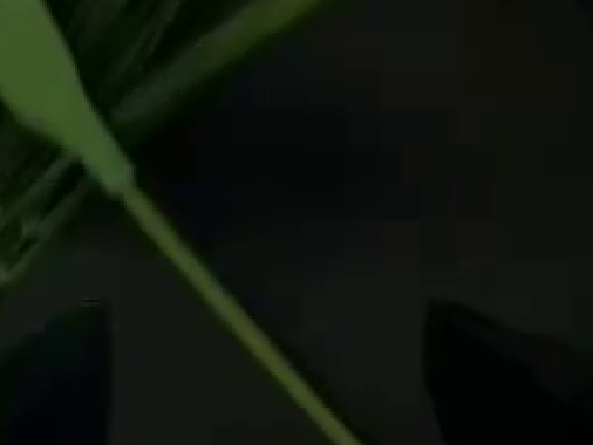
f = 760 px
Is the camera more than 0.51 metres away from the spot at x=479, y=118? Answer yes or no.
No.
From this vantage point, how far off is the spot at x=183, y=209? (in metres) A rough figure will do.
0.20 metres.
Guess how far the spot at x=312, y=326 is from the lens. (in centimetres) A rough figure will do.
21 centimetres.
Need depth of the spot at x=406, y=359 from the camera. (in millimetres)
217 millimetres.
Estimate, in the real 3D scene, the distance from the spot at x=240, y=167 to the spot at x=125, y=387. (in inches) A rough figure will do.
3 inches.
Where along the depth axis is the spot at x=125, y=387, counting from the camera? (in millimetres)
206 millimetres.
